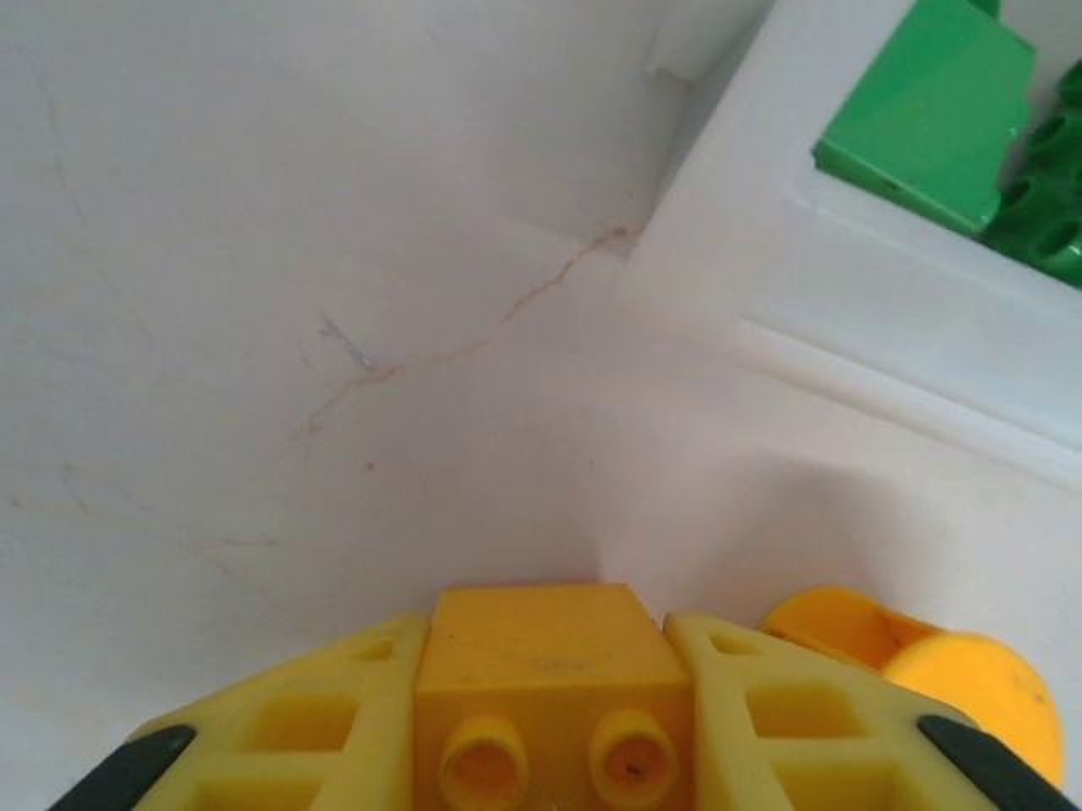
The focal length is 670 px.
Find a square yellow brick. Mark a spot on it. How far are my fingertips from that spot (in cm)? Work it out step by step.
Where the fingertips would meet: pixel (552, 652), depth ≈ 9.4 cm
Square yellow brick: pixel (553, 691), depth ≈ 6.9 cm
Forward = object depth - fingertip depth = 6.9 - 9.4 = -2.5 cm
Right of the fingertips ≈ 0.0 cm
Down from the fingertips ≈ -0.5 cm
Total distance = sqrt(forward^2 + right^2 + down^2) = sqrt((-2.5)^2 + 0.0^2 + (-0.5)^2) = 2.5 cm
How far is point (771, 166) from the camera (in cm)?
7.6
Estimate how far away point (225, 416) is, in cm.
10.5
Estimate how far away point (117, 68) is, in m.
0.103
